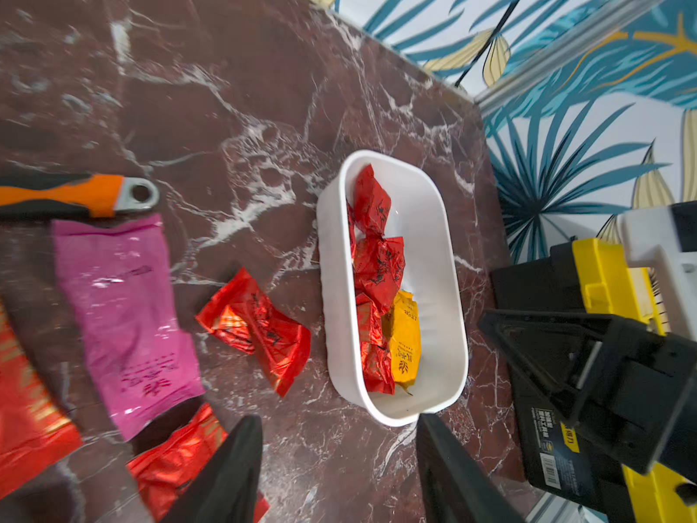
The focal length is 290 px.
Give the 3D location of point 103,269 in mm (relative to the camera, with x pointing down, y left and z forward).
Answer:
(5, 143, 165)

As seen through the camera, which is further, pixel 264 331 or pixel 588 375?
pixel 264 331

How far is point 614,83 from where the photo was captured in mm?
538

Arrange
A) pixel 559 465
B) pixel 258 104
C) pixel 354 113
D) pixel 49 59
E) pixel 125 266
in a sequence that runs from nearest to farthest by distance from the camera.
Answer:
pixel 125 266 → pixel 49 59 → pixel 258 104 → pixel 354 113 → pixel 559 465

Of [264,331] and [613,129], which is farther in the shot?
[613,129]

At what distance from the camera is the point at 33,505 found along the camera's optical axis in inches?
6.34

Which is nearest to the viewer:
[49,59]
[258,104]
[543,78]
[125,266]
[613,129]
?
[125,266]

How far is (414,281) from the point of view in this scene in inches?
15.37

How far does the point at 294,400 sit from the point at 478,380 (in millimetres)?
314

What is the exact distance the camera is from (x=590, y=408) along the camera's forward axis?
172 mm

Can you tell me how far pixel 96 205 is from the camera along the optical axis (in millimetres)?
193

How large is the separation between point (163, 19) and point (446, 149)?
0.44 m

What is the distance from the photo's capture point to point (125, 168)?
219 millimetres

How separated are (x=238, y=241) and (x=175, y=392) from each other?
0.12 meters

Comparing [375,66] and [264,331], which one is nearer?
[264,331]

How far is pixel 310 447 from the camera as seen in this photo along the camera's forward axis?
270mm

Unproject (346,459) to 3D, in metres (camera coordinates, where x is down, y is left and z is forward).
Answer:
(0.184, 0.002, 0.291)

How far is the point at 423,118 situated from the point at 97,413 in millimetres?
540

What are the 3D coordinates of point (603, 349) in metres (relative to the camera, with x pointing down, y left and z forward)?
(0.047, -0.143, 0.170)

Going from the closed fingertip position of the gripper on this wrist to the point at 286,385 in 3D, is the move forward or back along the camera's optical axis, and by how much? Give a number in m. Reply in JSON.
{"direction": "forward", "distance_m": 0.129}

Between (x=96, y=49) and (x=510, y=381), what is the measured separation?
65.4 centimetres

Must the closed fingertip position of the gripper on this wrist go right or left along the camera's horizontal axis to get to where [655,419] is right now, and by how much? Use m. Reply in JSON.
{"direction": "right", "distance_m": 0.151}

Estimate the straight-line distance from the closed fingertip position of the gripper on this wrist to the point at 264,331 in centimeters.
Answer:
16.1

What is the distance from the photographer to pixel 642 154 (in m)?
0.51

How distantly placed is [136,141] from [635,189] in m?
0.72

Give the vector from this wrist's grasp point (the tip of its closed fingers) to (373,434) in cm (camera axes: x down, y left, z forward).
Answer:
(12.4, -3.0, 22.1)

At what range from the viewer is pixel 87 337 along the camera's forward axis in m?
0.17
